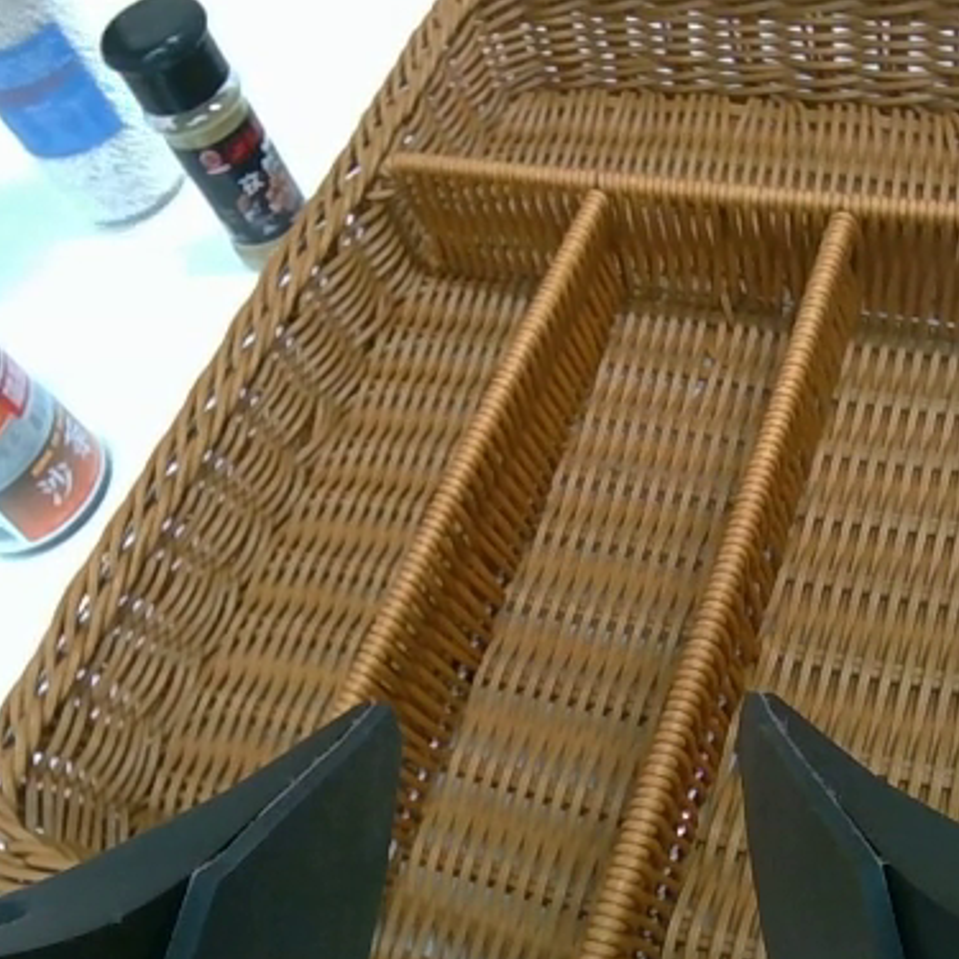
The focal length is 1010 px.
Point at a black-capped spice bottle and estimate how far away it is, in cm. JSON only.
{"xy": [162, 47], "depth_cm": 35.6}
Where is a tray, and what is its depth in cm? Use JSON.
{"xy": [725, 333], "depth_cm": 36.2}
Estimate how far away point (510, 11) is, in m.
0.41
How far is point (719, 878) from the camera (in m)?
0.27
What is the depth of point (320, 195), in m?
0.36
